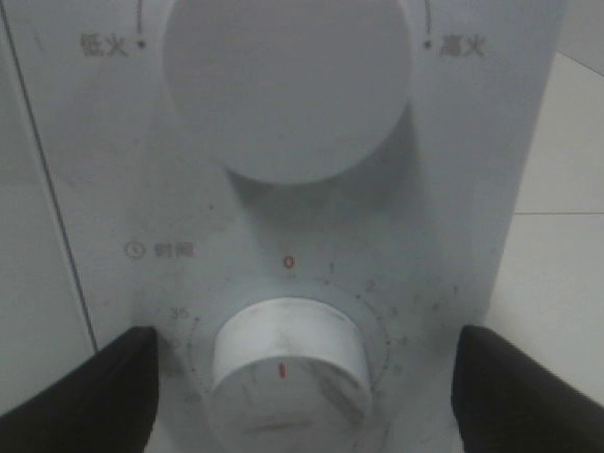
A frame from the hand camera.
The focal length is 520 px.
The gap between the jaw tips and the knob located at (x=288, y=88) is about 2.7 inches.
